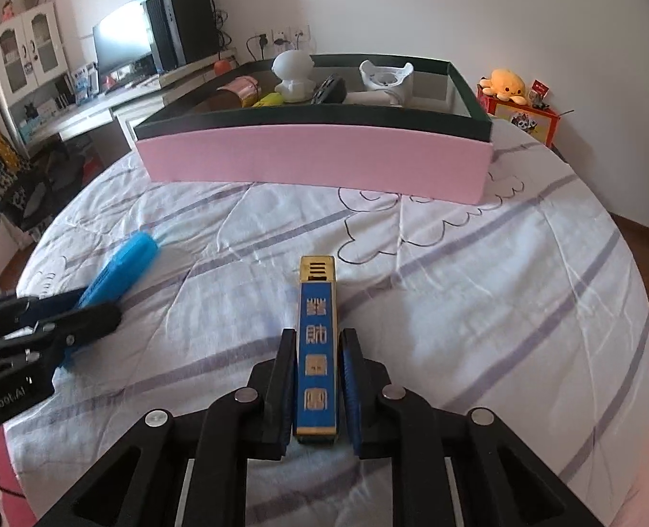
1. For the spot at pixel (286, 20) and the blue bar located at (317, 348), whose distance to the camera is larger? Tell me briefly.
The spot at pixel (286, 20) is more distant.
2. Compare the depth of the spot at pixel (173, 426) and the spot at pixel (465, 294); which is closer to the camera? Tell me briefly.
The spot at pixel (173, 426), it seems.
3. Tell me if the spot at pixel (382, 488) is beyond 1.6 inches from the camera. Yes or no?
Yes.
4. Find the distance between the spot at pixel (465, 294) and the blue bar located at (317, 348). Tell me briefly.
roughly 3.0 inches
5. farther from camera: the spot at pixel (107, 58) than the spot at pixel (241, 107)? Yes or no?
Yes.
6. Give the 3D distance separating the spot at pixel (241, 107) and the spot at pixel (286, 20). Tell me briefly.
About 43.0 inches, straight-line.
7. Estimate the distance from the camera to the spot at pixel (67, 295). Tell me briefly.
5.0 inches.
